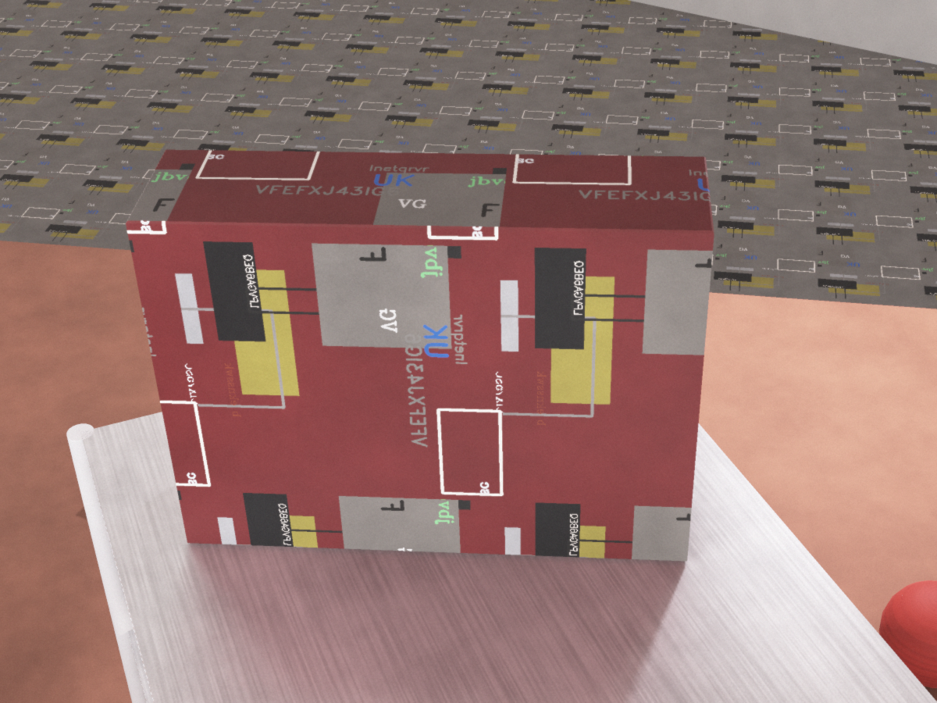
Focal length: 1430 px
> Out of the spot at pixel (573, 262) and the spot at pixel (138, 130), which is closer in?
The spot at pixel (573, 262).
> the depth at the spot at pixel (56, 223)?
306.3 cm.
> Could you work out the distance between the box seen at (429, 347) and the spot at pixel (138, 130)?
297.7 cm.
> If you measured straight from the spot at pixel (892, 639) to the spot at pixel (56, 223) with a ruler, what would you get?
246.6 cm.
